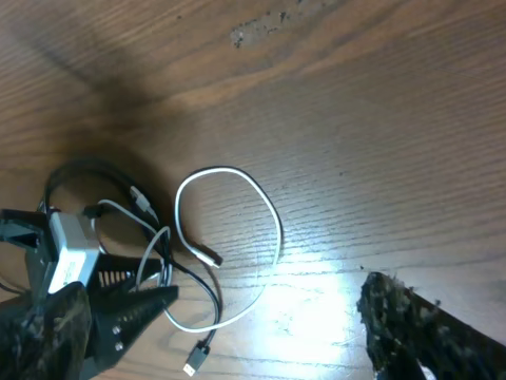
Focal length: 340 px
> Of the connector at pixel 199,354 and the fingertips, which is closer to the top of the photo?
the fingertips
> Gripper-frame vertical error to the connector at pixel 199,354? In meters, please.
down by 0.230
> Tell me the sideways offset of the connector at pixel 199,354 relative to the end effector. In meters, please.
left by 0.018
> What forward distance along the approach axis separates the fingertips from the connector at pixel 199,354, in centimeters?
17.8
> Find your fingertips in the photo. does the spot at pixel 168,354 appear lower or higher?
lower
